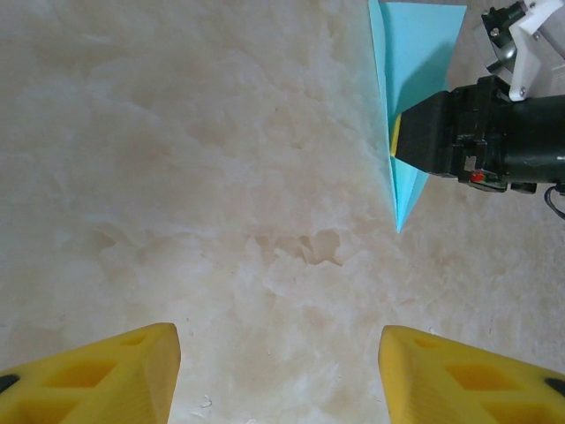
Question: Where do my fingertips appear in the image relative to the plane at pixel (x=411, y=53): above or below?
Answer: Below.

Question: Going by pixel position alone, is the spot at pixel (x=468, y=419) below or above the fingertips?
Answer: Below.

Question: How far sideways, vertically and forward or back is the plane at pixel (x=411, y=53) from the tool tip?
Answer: Right 11.7 cm, up 6.6 cm, forward 27.0 cm.

